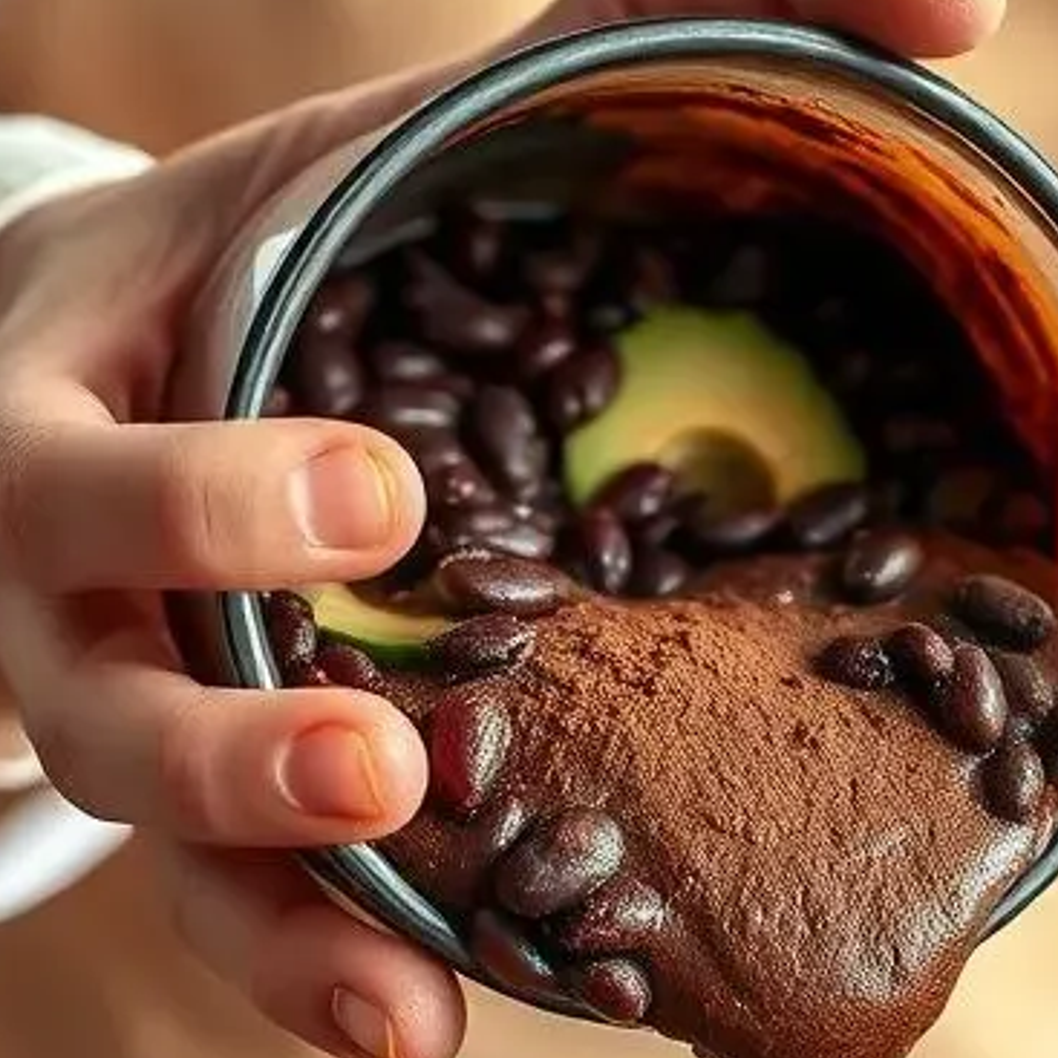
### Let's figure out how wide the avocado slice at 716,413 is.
2.9 cm

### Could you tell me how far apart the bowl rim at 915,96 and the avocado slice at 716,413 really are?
7.2 cm

